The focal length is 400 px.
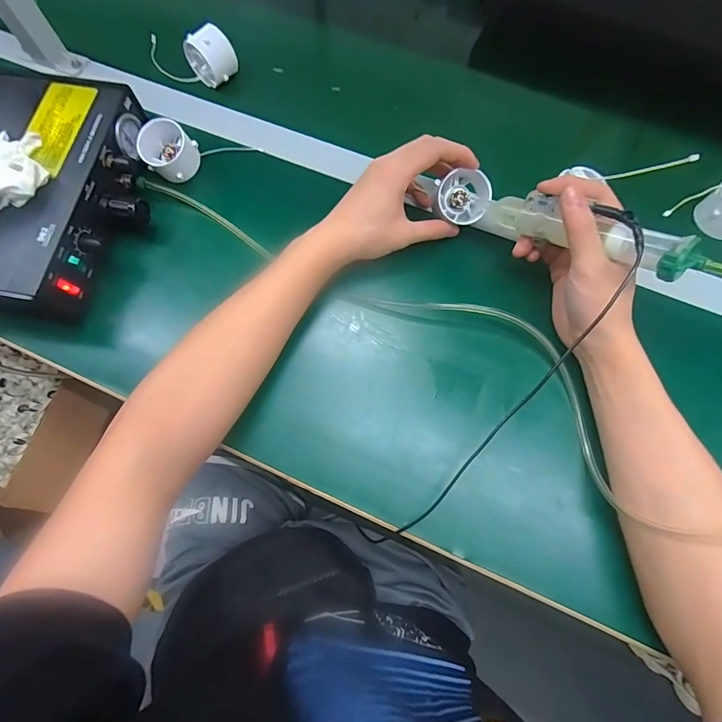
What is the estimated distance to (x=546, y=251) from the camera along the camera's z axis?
0.385 metres

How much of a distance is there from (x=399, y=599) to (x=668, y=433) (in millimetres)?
340

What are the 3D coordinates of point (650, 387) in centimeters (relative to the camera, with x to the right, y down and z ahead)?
(22.2, 2.1, 30.8)

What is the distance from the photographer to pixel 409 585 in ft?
1.586

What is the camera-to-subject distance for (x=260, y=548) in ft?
1.485

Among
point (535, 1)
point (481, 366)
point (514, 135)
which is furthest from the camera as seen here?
point (514, 135)

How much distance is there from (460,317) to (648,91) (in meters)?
0.448

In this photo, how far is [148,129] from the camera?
0.406 metres

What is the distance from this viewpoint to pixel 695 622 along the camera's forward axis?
0.265 metres

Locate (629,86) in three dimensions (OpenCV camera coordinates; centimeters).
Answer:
(36.2, -37.0, 53.8)

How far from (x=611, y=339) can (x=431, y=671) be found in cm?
33.3

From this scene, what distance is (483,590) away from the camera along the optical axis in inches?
21.37

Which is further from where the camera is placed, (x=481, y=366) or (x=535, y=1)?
(x=535, y=1)

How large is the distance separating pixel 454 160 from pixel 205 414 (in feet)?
1.007

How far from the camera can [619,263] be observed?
0.305 metres

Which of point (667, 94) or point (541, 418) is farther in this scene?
point (667, 94)

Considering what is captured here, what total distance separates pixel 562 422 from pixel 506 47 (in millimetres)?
522

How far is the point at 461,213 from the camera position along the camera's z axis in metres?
0.407

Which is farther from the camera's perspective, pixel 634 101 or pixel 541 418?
pixel 634 101

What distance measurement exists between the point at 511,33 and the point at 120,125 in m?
0.508

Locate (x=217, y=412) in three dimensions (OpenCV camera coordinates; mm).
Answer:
(-118, 42, 329)

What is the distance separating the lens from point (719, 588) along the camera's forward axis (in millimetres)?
256

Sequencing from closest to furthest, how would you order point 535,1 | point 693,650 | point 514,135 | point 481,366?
point 693,650 → point 481,366 → point 535,1 → point 514,135
